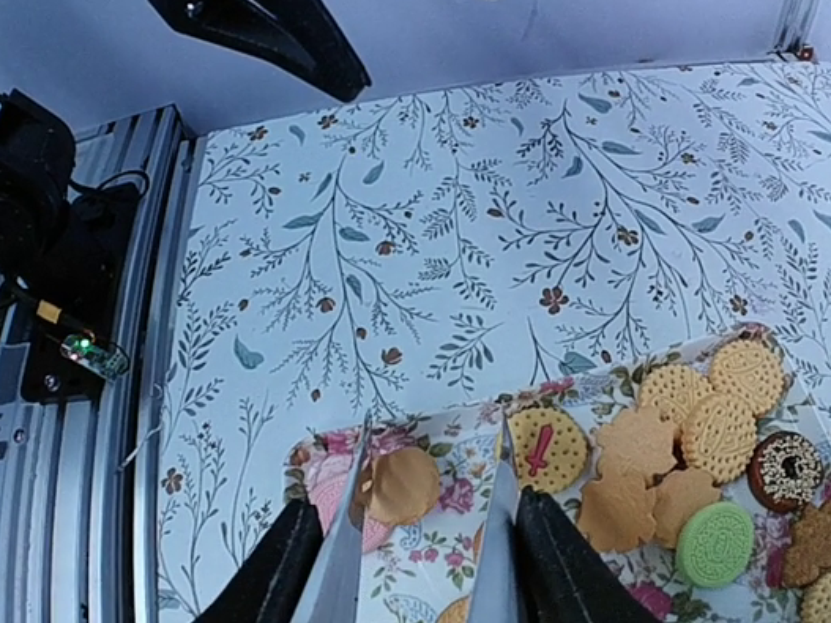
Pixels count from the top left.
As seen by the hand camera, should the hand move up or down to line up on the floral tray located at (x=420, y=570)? down
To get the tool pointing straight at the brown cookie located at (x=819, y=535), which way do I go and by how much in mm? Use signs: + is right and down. [+209, +132]
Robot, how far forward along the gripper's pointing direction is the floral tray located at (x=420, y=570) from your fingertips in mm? 77
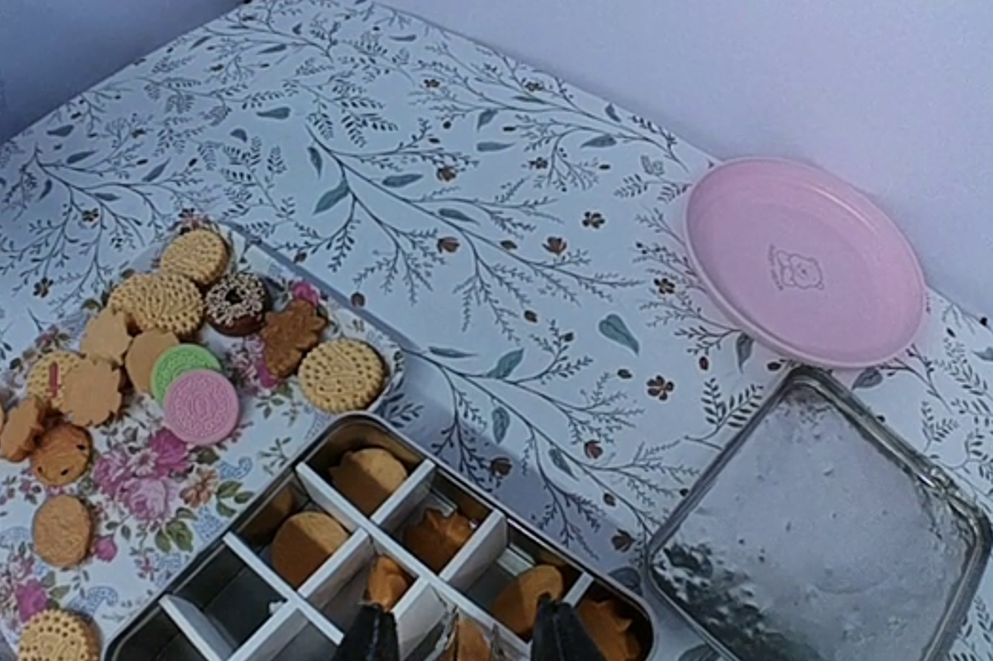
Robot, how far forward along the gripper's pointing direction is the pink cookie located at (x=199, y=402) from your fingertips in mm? 221
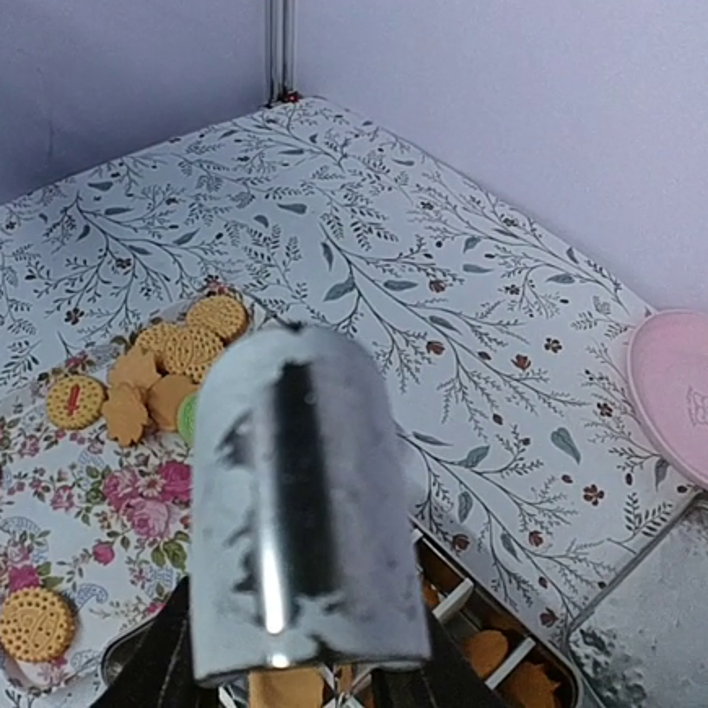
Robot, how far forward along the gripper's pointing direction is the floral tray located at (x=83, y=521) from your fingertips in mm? 175
